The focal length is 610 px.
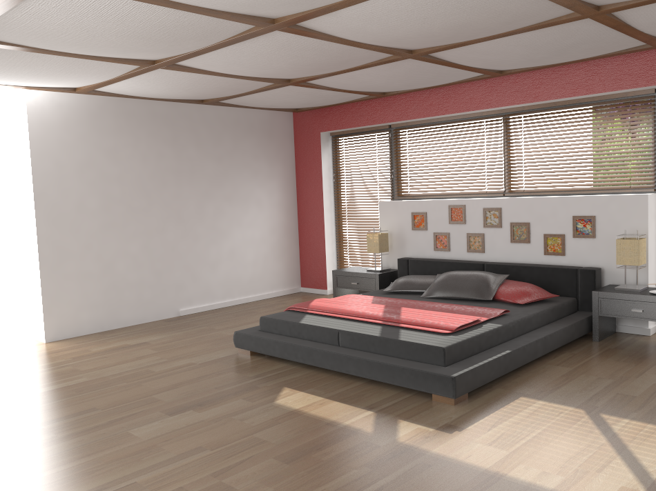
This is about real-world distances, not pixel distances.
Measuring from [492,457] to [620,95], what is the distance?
3833 mm

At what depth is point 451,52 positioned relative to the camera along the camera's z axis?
4737 millimetres

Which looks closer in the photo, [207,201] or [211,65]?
[211,65]

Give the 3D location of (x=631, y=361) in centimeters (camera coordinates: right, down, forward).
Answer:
(222, 85, 448)

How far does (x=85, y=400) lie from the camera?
4.15 metres

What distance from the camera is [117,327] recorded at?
6.44 metres

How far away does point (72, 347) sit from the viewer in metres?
5.67

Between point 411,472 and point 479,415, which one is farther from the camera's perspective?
point 479,415

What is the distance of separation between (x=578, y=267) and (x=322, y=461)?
3.38 m

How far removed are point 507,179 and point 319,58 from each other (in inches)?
106

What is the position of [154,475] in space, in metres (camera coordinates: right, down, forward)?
(-0.84, 1.11, 2.98)

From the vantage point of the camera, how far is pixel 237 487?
9.25ft

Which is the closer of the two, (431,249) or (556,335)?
(556,335)

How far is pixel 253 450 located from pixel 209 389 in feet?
3.70

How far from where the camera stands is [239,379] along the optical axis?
176 inches

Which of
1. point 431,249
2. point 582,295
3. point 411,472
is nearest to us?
point 411,472

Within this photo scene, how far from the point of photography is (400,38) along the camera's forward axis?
406cm

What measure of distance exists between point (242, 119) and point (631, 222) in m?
4.53

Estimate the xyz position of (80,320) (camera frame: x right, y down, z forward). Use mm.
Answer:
(-2486, 752, 6159)

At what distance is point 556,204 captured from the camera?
18.6 ft

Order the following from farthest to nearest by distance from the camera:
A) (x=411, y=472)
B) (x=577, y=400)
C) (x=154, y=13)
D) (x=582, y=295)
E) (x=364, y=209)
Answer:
(x=364, y=209) > (x=582, y=295) > (x=577, y=400) > (x=154, y=13) > (x=411, y=472)

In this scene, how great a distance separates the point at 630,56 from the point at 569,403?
3.17 m

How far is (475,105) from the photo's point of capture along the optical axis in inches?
246
